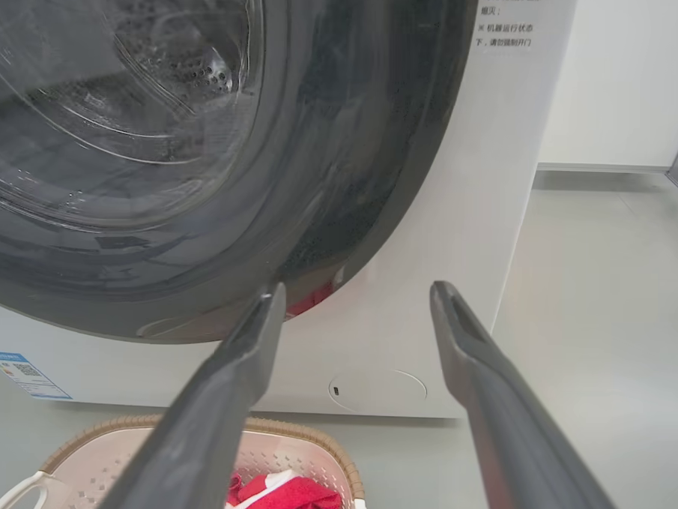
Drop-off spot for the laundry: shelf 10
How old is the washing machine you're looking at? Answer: I can't tell from a photo.
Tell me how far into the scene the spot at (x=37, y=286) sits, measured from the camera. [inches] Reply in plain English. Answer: The spot at (x=37, y=286) sits about 12.4 inches away.
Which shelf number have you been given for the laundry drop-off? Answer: The laundry should go to shelf 10.
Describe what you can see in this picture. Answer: My two gripper fingers are in front of a white front-loading washing machine with a dark round door, and a pink basket holding red and white fabric sits on the floor below.
